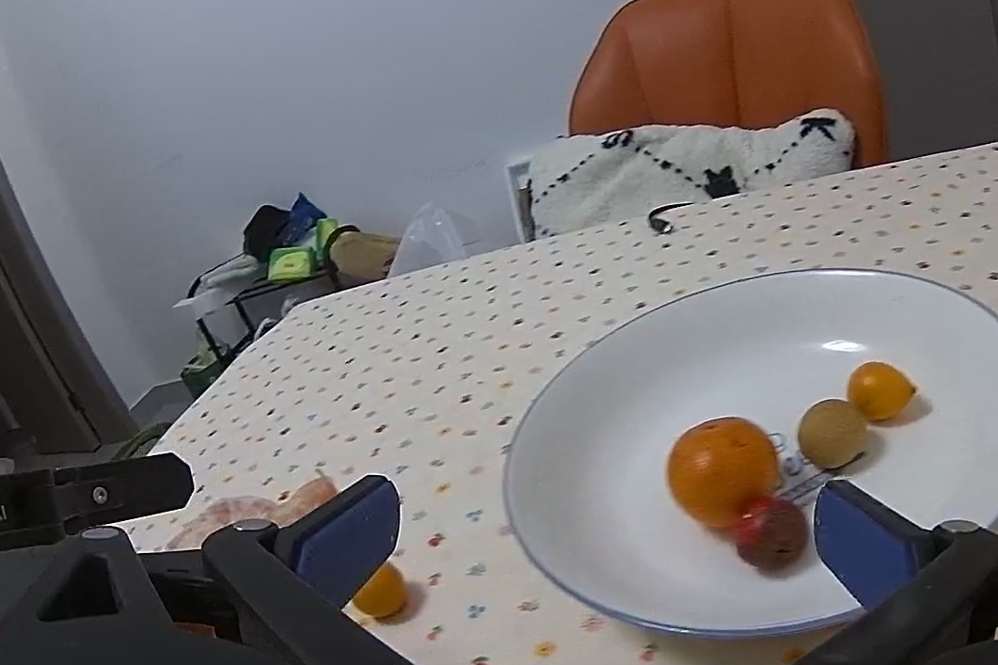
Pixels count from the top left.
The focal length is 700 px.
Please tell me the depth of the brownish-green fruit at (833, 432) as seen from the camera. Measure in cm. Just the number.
25

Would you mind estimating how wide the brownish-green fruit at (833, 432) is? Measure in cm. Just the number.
3

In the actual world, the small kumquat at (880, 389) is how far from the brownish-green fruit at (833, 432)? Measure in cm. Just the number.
3

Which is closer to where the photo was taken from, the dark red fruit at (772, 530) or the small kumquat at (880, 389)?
dark red fruit

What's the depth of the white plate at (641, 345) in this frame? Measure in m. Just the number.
0.34

